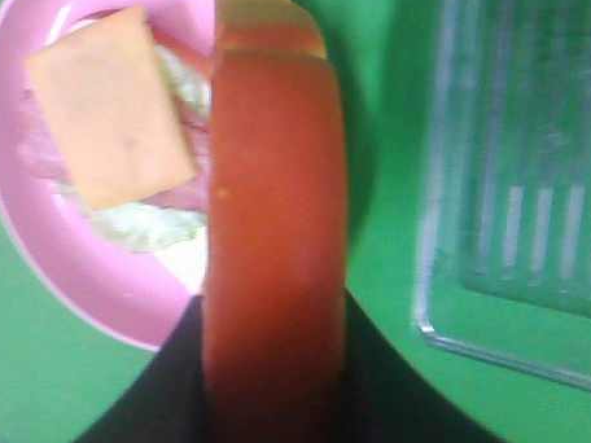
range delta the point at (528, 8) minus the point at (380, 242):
-50 millimeters
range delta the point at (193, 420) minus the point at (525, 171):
-195 millimeters
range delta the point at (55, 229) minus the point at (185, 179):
66 millimeters
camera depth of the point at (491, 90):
270 millimeters
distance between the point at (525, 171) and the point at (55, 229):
252 millimeters
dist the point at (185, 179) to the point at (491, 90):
140 millimeters
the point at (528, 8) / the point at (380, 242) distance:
119 millimeters
